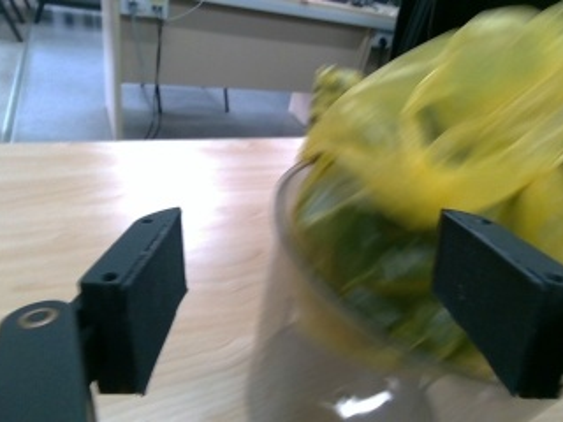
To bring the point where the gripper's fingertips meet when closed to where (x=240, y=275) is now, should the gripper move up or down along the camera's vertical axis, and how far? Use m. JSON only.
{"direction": "down", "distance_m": 0.053}

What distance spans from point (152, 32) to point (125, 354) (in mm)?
1596

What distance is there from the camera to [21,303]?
285 mm

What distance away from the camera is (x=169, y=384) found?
260mm

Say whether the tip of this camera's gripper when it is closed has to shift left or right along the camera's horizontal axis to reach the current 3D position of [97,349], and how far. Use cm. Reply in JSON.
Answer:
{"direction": "left", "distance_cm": 4.1}

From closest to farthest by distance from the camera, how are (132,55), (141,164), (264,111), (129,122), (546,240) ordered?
(546,240), (141,164), (132,55), (129,122), (264,111)

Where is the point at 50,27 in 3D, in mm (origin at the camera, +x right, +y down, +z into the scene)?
(-1714, -1363, 2785)

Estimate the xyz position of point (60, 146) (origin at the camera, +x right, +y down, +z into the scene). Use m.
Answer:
(-0.275, -0.080, 0.470)

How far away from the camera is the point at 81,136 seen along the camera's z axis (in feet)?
5.45

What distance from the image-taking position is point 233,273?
359 mm

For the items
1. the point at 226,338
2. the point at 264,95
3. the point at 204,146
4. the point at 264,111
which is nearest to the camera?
the point at 226,338

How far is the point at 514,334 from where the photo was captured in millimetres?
73

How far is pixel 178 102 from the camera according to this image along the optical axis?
2235 millimetres

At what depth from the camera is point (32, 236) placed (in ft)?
1.12

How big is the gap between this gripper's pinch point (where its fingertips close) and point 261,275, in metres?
0.26

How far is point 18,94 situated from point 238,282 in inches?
81.18

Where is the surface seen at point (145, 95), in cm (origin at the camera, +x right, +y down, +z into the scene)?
(-77.5, -65.5, 215.5)

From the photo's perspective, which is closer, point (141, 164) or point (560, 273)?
point (560, 273)

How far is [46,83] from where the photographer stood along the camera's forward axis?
2.02m

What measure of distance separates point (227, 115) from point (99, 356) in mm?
2263

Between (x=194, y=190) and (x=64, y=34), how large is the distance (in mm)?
2991

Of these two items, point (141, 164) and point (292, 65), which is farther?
point (292, 65)

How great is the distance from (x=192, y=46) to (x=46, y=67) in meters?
1.23

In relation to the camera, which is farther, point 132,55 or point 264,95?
point 264,95

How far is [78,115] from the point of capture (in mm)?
1813

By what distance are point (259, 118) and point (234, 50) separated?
2.378 feet

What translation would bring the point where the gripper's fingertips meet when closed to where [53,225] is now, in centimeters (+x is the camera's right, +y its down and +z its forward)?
(-22.5, 0.7, 24.6)
